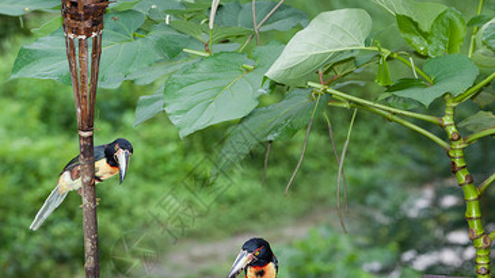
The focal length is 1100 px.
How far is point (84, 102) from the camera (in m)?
1.979
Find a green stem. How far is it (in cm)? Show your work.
Pixel: (376, 105)
Opposite edges: (307, 83), (440, 122)
Span in the image = √((440 - 307)² + (122 - 83)²) = 139 px
Physical span ≈ 26.2 cm
Distance from the camera = focal length · physical span / span in the image = 1100 · 26.2 / 139 = 207.3 cm
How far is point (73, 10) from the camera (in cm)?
192.1
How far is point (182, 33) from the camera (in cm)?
219.9
